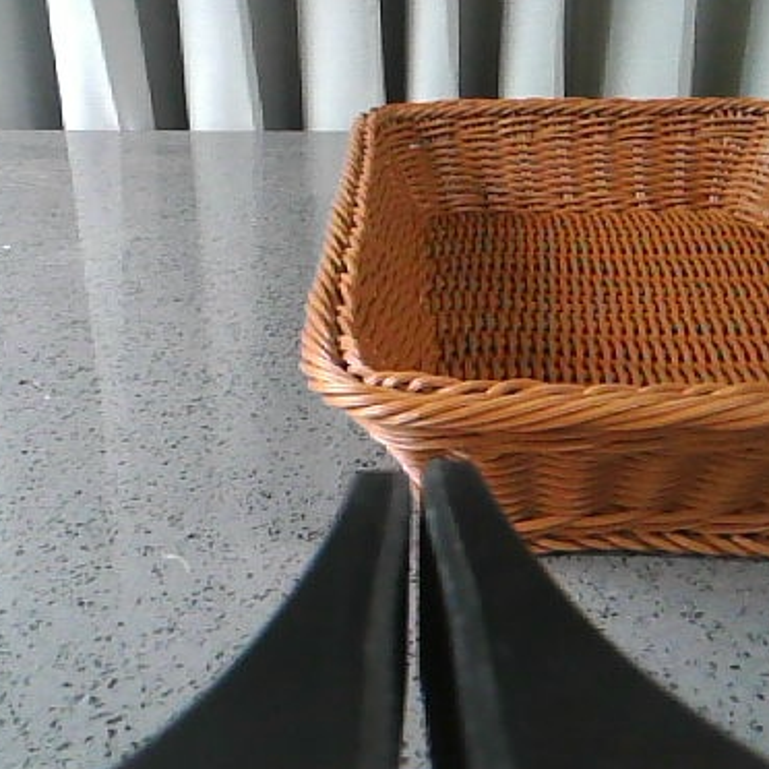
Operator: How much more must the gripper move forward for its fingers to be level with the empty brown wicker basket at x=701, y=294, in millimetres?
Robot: ~331 millimetres
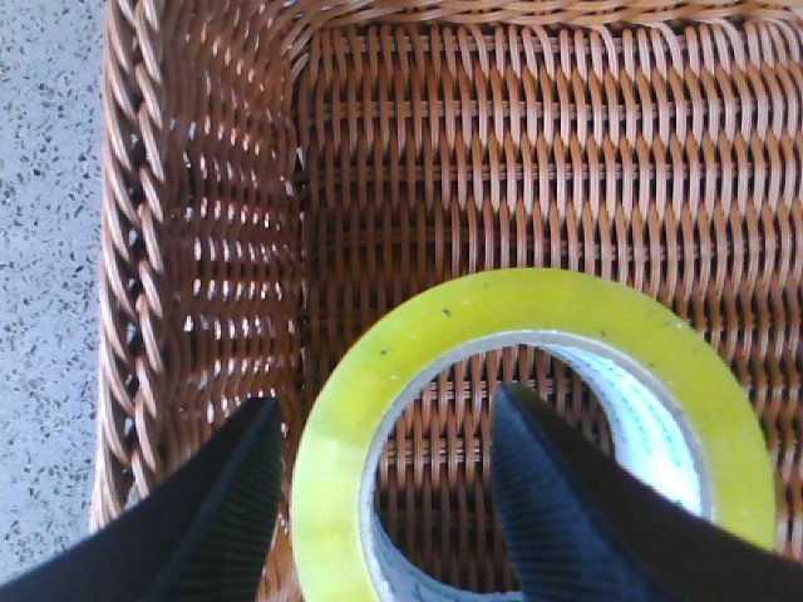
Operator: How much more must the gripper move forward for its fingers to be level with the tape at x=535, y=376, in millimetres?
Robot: ~74 millimetres
